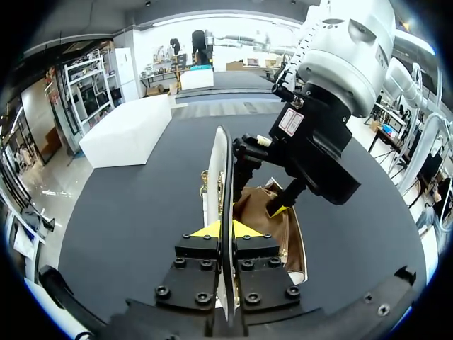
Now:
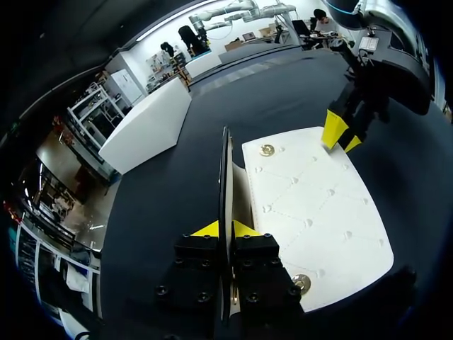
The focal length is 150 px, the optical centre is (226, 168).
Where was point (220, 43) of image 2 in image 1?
[224, 57]
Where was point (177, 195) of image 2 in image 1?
[136, 210]
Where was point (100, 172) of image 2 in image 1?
[70, 142]
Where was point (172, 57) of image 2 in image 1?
[175, 55]
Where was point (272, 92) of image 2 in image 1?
hidden
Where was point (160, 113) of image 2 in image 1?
[140, 132]
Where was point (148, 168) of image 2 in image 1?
[118, 174]
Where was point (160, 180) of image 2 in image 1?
[125, 191]
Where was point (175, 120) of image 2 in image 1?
[151, 140]
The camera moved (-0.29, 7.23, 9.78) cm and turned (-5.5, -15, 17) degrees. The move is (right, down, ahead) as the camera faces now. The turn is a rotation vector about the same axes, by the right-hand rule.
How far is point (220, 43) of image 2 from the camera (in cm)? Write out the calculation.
Same point in image 1: (224, 57)
Lens distortion: too large to triangulate
Depth ≈ 344.1 cm
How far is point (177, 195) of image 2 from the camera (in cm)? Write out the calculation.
Same point in image 1: (136, 210)
Lens distortion: too large to triangulate
Depth ≈ 30.1 cm
